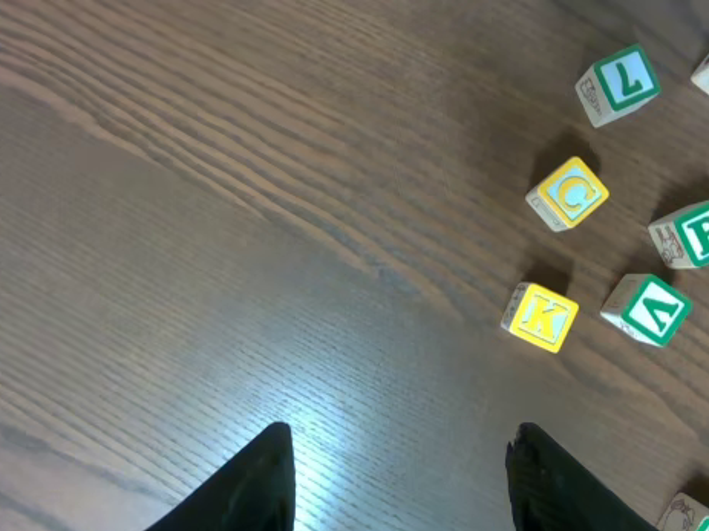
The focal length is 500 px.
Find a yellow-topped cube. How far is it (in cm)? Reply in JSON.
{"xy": [541, 312], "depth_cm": 27.4}
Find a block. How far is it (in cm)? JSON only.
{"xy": [568, 196], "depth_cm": 27.4}
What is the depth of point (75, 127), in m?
0.313
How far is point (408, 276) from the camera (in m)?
0.306
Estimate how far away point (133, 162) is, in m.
0.311
